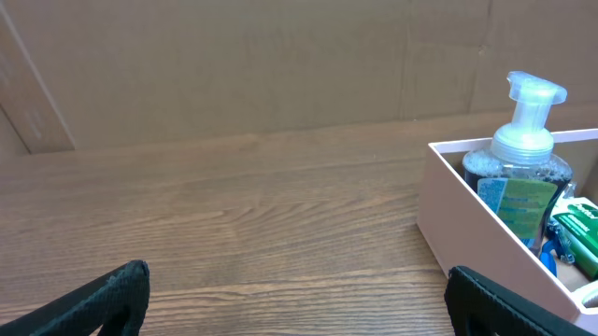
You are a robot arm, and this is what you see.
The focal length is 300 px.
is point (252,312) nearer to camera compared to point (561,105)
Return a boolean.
true
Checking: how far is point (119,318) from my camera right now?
3.2 in.
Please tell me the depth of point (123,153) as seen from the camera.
The depth is 22.8 in.
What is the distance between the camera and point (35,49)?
Approximately 19.6 in.
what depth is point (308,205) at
Point (308,205) sits about 15.6 in away.
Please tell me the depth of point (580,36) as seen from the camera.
It's roughly 21.7 in from the lens.
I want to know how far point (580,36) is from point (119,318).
They're about 31.0 in apart.
